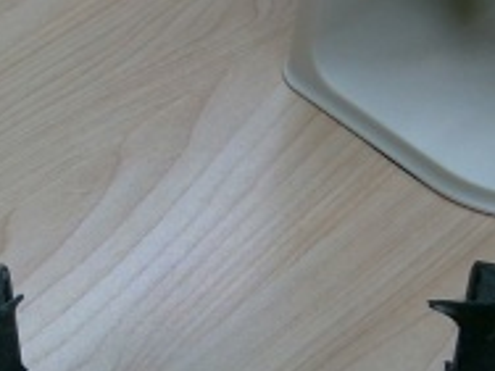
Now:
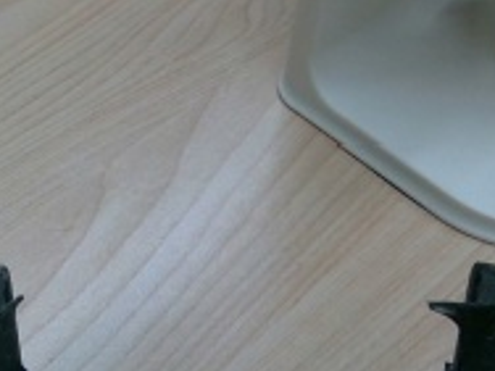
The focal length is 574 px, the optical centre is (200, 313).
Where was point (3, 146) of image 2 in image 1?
[29, 118]
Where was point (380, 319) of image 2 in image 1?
[374, 278]
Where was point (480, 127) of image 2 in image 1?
[472, 106]
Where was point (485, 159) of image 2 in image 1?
[476, 134]
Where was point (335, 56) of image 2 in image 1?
[338, 40]
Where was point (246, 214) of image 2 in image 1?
[251, 182]
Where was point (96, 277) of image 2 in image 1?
[110, 235]
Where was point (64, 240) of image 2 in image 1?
[82, 203]
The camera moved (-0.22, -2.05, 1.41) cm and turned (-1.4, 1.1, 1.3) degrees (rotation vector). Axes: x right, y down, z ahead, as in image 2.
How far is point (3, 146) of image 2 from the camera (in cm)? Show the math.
Same point in image 1: (29, 118)
Lens distortion: small
With the camera's turn undone = (29, 118) rotated by (1.4, -1.1, -1.3) degrees = (11, 105)
Shift in y = 105 − 146 = -41 px
Pixels from centre = 105 − 313 = -208 px
Depth = (focal length × move down − pixels from centre × move ahead) / shift = (574 × (-2.05) − (-208) × 1.41) / (-41) = (-1176.7 − (-293.28)) / (-41) = -883.42 / (-41) = 21.5 cm
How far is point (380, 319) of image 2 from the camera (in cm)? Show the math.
Same point in image 1: (374, 278)
Lens distortion: small
With the camera's turn undone = (374, 278) rotated by (1.4, -1.1, -1.3) degrees = (361, 260)
Shift in y = 260 − 319 = -59 px
Pixels from centre = 260 − 313 = -53 px
Depth = (focal length × move down − pixels from centre × move ahead) / shift = (574 × (-2.05) − (-53) × 1.41) / (-59) = (-1176.7 − (-74.73)) / (-59) = -1101.97 / (-59) = 18.7 cm
